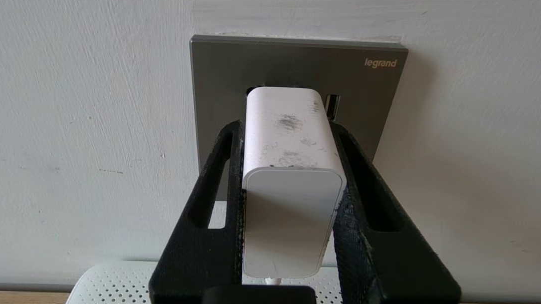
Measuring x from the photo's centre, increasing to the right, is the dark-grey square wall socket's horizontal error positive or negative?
positive
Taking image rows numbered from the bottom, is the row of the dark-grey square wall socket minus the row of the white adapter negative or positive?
positive
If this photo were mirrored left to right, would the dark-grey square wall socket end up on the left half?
yes
